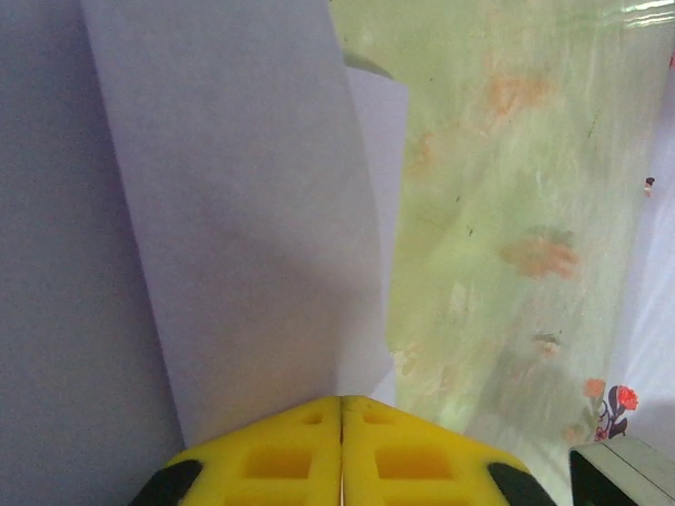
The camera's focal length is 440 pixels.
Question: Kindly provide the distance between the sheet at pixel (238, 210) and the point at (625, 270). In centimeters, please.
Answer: 58.8

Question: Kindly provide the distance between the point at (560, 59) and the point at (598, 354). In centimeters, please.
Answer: 37.0

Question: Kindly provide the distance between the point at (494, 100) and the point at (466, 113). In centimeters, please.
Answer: 2.2

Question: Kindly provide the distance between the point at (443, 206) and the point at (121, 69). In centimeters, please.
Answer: 9.6

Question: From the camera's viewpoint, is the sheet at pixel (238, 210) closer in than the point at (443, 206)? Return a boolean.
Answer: true

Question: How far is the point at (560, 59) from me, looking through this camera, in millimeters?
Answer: 198

